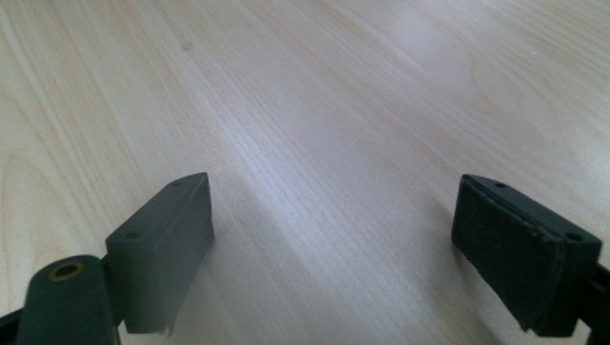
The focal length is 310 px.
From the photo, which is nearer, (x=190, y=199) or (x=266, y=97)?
(x=190, y=199)

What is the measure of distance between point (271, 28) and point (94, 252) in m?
0.123

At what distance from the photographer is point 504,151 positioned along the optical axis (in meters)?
0.122

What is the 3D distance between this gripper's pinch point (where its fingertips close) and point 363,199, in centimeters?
1.3

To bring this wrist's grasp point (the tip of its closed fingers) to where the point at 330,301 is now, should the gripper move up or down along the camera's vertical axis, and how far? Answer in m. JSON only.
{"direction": "down", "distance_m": 0.034}

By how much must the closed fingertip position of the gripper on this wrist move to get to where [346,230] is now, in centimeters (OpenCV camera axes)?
(0.5, 1.4, -0.4)

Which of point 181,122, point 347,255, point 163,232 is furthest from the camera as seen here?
point 181,122

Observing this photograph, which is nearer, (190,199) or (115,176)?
(190,199)

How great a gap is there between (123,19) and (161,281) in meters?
0.152

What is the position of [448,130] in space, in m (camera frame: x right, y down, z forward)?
(0.058, -0.017, 0.127)

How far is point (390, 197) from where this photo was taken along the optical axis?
11.4 cm

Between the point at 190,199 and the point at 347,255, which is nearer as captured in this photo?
the point at 190,199

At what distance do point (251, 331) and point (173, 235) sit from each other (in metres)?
0.045

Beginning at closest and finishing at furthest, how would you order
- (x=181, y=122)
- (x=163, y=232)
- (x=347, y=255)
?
1. (x=163, y=232)
2. (x=347, y=255)
3. (x=181, y=122)

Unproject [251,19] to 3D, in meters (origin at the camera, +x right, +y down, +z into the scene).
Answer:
(-0.027, -0.077, 0.158)

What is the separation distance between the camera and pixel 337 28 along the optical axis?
155 millimetres

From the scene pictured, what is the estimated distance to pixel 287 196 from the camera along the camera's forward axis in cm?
11.4

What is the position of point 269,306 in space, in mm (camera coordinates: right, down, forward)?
(-11, 42, 97)

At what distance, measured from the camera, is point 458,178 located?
0.117m

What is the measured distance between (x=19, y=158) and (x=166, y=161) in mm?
58

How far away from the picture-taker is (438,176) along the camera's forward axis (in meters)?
0.118

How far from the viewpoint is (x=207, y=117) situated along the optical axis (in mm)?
130

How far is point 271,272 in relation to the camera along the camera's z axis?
102 mm

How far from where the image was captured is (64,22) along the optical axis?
0.158m

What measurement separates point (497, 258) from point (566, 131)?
0.089 meters

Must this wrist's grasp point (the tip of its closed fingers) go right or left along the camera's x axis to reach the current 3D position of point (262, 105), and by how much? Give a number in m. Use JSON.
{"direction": "left", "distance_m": 0.027}

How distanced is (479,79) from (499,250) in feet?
0.313
